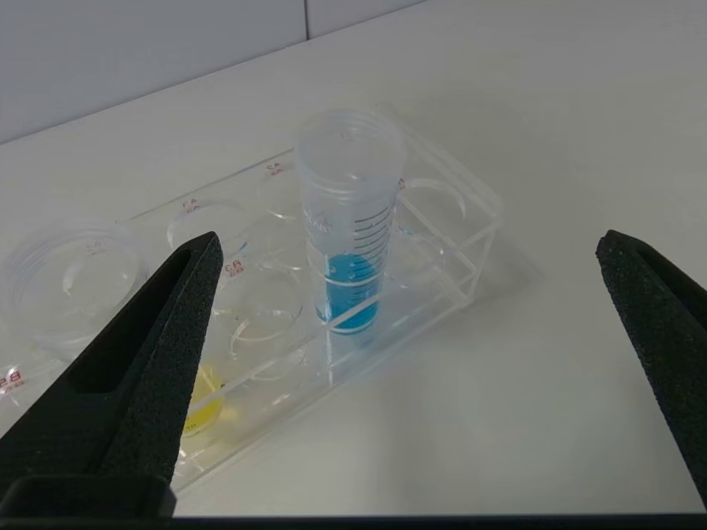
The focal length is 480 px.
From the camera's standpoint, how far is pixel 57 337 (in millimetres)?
231

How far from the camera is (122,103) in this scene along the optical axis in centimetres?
34.7

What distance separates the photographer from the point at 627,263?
0.104 meters

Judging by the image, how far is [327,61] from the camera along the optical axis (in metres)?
0.381

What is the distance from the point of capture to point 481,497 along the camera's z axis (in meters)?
0.198

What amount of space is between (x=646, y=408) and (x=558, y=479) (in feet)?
0.197

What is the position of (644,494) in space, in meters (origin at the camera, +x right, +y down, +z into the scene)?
(0.126, 0.099, 0.198)

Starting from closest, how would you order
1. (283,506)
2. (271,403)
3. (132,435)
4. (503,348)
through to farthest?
(132,435), (283,506), (271,403), (503,348)

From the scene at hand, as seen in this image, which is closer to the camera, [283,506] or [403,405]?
[283,506]

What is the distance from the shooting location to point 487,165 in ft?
1.036

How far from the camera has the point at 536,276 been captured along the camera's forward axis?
265 millimetres

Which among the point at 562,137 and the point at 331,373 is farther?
the point at 562,137

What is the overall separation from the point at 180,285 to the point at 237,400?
0.428 ft

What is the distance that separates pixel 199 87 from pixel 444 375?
27.6 cm

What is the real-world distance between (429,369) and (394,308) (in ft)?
0.121

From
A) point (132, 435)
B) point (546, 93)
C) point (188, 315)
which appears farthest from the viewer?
point (546, 93)

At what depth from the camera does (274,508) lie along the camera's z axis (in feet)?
0.641

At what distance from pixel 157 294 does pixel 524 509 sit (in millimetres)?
177

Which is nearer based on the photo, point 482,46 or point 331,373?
point 331,373

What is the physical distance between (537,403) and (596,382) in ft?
0.112

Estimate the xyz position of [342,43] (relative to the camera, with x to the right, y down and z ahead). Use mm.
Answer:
(-9, -185, 396)

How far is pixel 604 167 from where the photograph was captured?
1.045 feet

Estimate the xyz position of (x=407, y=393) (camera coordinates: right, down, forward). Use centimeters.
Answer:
(2.6, 6.1, 22.4)
